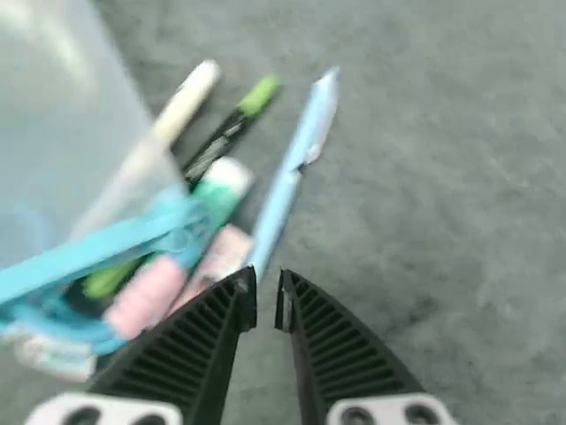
Q1. Not the pixel distance, the real one: how far is the blue pen at [296, 173] from the pink eraser at [146, 297]?
A. 95 millimetres
B. 205 millimetres
A1. A

Q2. Not the pixel distance, the real one: how far is the surface at [554, 97] from the surface at [204, 355]?
A. 297 millimetres
B. 174 millimetres
C. 505 millimetres
A2. A

Q3. Not the pixel distance, the real one: how far is the surface at [213, 111] from the surface at [172, 162]?
A. 36 millimetres
B. 76 millimetres
A3. A

Q4. Not the pixel distance, the real one: how far is the surface at [244, 107] from the surface at [198, 19]?
A. 123 millimetres
B. 252 millimetres
C. 29 millimetres
D. 60 millimetres
A4. D

Q5. Quick one: depth of the surface at [213, 111]?
A. 130 millimetres
B. 51 millimetres
C. 82 millimetres
D. 208 millimetres
A5. D

Q6. depth from camera for the surface at [198, 19]
A. 892 millimetres
B. 443 millimetres
C. 109 millimetres
D. 220 millimetres
A6. D

Q7. So how far away from us is the pink eraser at [146, 297] in this picture?
A. 85 millimetres
B. 154 millimetres
A7. B

